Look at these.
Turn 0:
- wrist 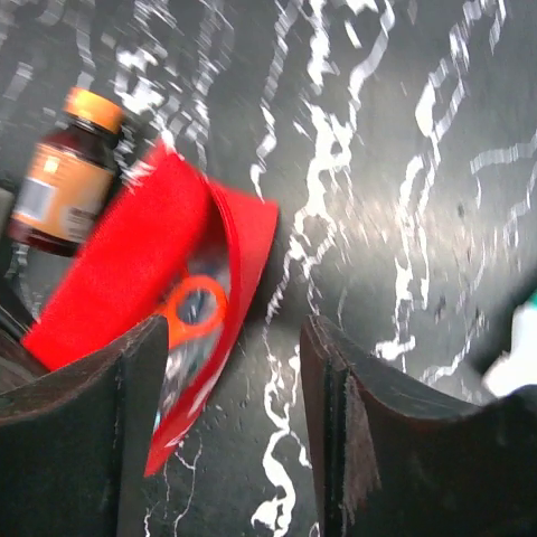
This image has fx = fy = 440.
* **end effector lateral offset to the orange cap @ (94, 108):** left 8.6 centimetres
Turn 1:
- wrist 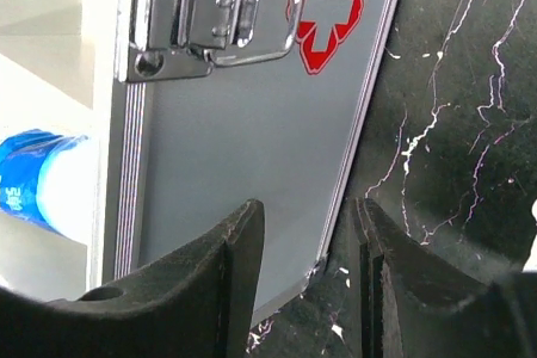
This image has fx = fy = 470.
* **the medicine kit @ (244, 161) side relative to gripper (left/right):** left
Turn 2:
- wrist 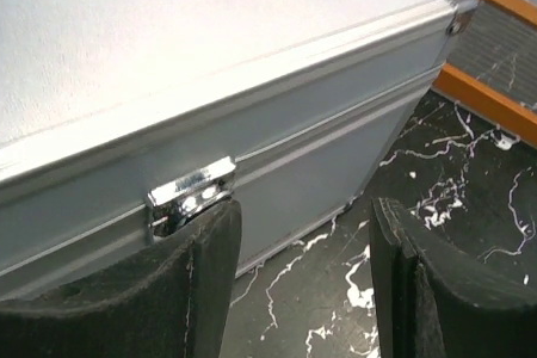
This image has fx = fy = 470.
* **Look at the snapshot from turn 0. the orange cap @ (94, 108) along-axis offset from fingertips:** 16.0 centimetres
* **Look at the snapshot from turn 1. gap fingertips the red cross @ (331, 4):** 6.3 centimetres
